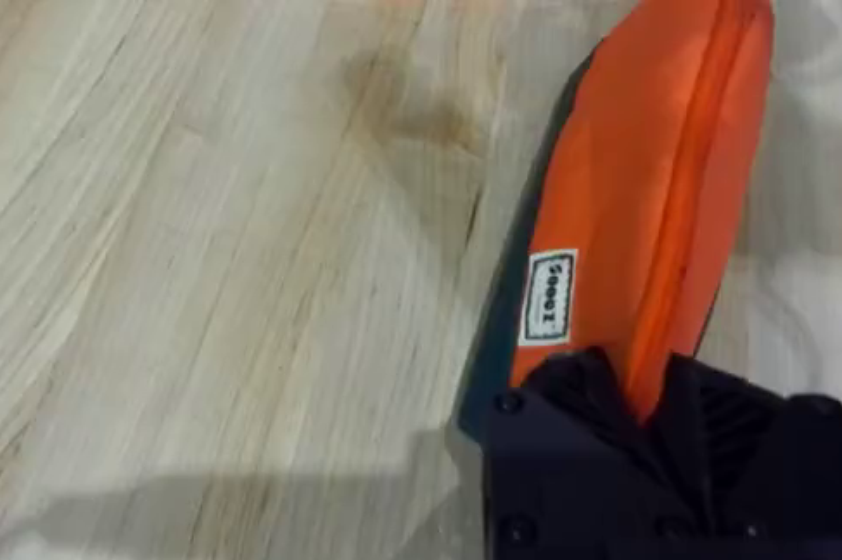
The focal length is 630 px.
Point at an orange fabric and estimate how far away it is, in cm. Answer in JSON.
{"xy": [654, 156], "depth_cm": 20.2}
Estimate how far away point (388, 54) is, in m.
0.307
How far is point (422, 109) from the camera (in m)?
0.300
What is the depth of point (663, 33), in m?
0.223
